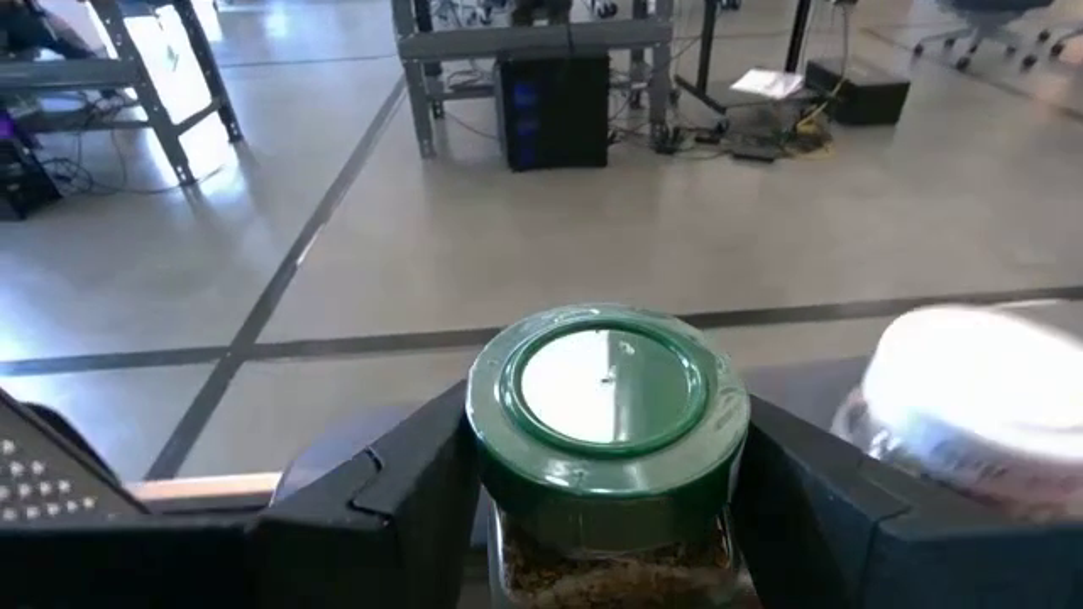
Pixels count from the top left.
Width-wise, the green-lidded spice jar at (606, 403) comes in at 1.6 in.
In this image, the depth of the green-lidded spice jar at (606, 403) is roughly 3.4 in.
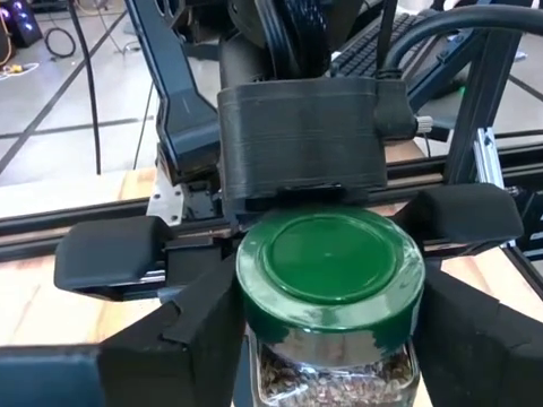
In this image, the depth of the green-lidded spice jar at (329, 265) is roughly 3.4 in.
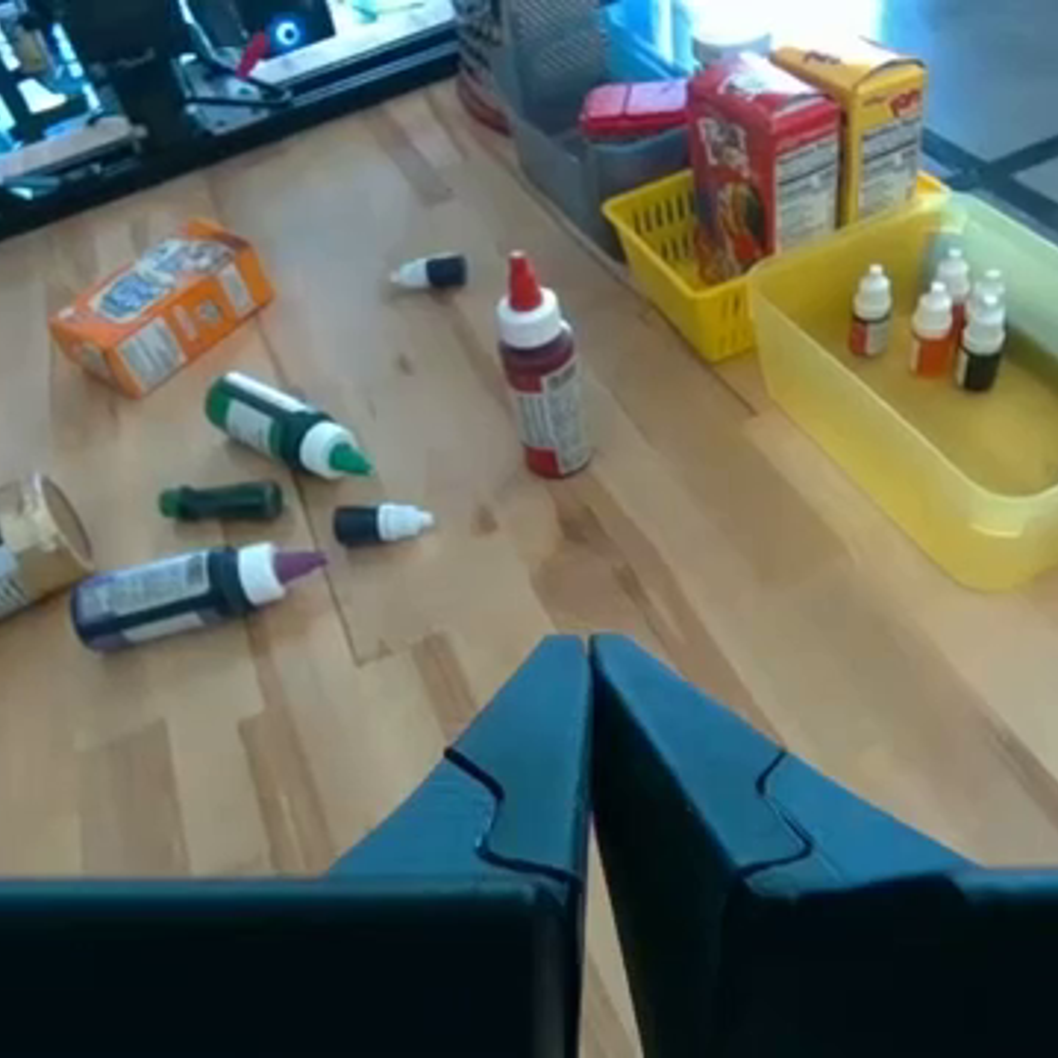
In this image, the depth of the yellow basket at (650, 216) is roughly 21.4 in.
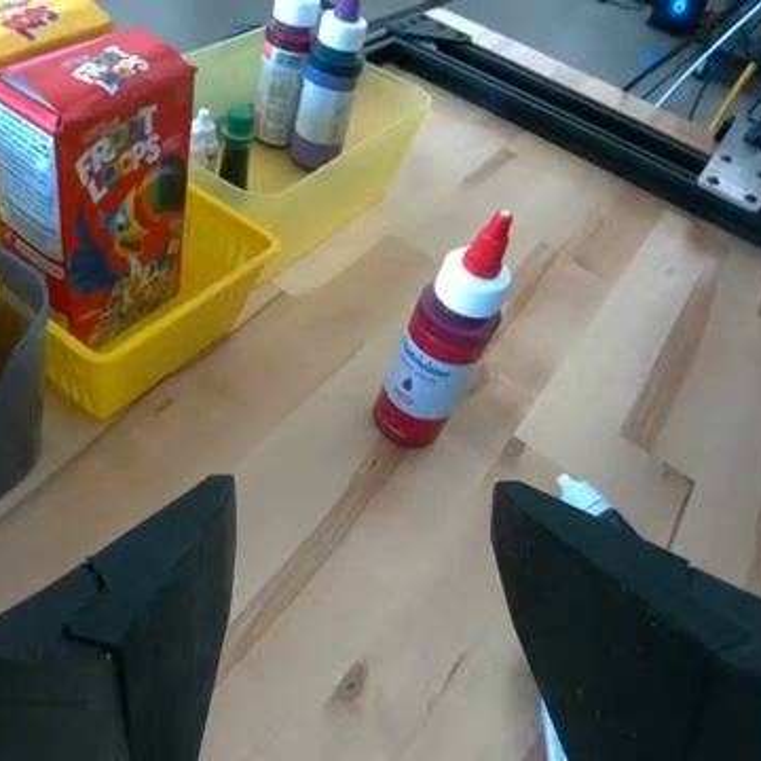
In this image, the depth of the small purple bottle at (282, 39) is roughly 16.4 in.
